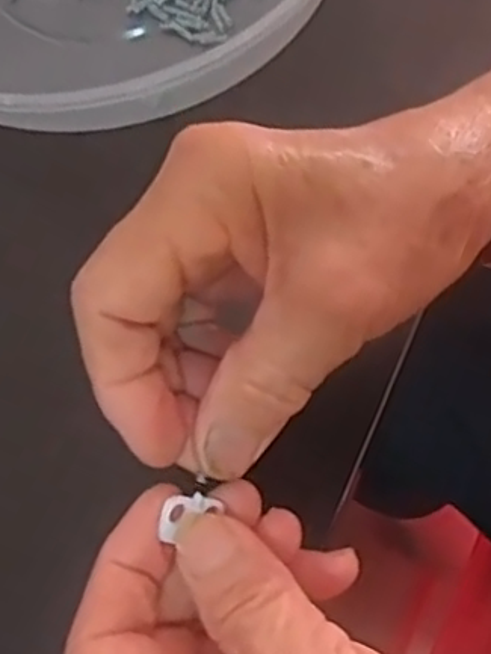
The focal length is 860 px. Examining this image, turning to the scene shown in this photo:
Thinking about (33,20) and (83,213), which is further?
(33,20)

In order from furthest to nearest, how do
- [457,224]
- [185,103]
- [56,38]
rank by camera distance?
[56,38] → [185,103] → [457,224]

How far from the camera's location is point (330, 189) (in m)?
0.198

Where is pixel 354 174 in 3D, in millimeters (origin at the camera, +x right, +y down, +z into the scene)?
(26, -36, 200)

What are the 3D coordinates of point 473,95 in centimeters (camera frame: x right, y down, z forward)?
(6.2, -6.2, 22.4)

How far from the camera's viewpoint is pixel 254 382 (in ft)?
0.695

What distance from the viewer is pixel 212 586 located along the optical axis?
0.211 m

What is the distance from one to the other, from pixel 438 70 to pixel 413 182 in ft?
0.565

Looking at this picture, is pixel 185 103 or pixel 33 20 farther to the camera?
pixel 33 20

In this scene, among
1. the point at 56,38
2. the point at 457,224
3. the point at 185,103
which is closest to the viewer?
the point at 457,224

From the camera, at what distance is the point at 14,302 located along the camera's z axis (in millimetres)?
343

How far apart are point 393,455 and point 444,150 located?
32.8 cm

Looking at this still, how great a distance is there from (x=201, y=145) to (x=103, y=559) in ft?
0.332

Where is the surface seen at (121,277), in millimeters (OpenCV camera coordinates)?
(-28, -12, 203)

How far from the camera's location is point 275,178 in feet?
0.643

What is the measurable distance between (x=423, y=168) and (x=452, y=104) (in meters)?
0.030

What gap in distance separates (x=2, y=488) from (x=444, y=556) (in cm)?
55.4

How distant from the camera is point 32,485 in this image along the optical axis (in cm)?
32.3

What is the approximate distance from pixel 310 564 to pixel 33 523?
12.2 centimetres

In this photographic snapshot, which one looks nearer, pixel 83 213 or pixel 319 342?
pixel 319 342

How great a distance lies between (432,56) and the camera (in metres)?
0.357

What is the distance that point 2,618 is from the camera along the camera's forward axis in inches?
11.96

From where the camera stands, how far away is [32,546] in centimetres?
31.6
